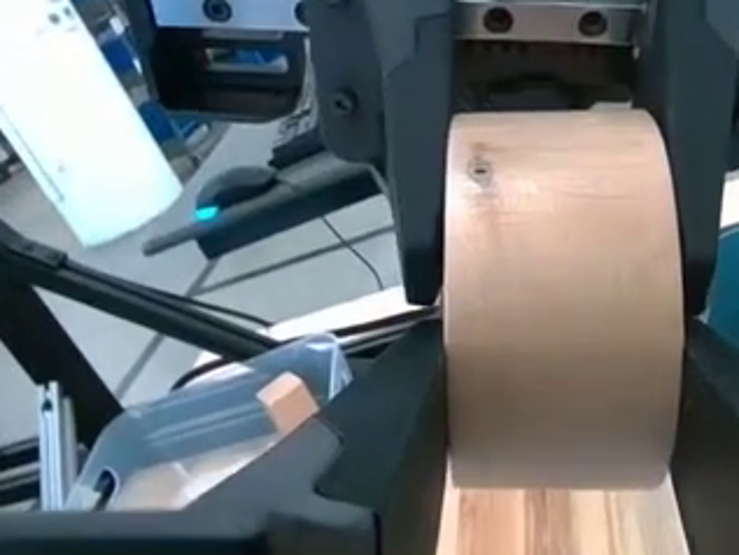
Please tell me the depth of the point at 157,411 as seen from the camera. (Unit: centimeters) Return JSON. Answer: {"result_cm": 66.6}
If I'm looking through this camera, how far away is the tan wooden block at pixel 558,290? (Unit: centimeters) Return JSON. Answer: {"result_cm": 9.6}
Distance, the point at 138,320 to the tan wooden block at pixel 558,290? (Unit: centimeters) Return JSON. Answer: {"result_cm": 56.7}
